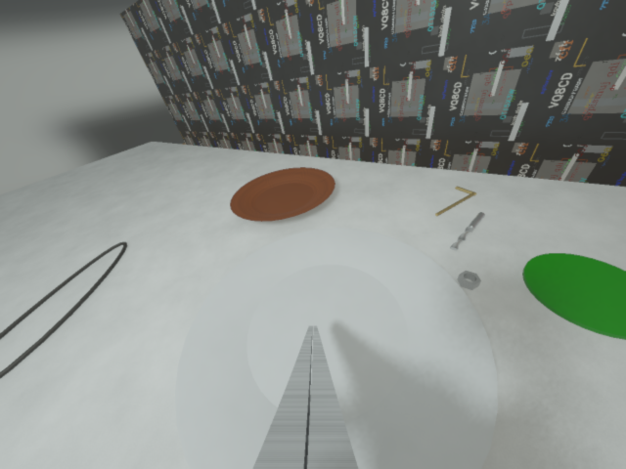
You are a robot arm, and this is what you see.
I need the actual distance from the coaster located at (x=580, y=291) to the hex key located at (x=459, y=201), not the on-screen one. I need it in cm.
16.0 centimetres
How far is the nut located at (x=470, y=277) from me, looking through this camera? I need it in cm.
22.4 centimetres
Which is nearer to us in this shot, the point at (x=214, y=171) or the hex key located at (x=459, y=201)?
The hex key located at (x=459, y=201)
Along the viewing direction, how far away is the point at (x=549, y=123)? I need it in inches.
15.8 inches
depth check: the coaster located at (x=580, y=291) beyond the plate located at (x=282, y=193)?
No
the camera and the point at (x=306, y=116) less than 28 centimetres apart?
No
